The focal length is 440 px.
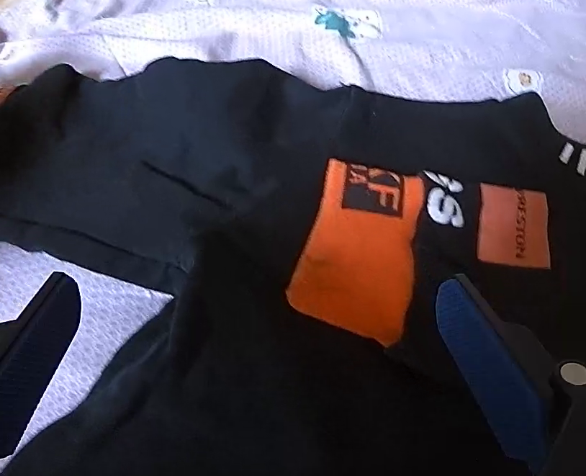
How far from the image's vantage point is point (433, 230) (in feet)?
0.687

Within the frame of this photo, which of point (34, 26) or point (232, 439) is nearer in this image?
point (232, 439)

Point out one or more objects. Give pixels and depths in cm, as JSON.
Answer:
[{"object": "black garment", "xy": [232, 405], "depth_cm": 15.4}]

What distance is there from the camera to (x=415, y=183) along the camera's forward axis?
221 millimetres

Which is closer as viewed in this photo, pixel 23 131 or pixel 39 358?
pixel 39 358

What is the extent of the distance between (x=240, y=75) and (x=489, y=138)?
0.512ft

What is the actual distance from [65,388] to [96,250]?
0.219ft

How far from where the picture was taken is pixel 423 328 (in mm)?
177

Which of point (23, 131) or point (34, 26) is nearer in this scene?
point (23, 131)

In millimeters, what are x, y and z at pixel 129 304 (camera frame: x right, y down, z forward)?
(-74, 32, 192)

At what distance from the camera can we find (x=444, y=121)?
0.258 meters

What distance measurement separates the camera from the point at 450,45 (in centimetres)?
32.5

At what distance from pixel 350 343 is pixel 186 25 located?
0.277 meters

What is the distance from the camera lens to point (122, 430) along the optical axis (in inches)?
5.55

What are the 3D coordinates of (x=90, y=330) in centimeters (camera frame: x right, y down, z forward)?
(-8.9, 4.5, 18.2)

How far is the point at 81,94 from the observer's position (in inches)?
10.35

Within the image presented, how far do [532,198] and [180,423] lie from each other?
20.7 centimetres

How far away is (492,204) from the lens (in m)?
0.220
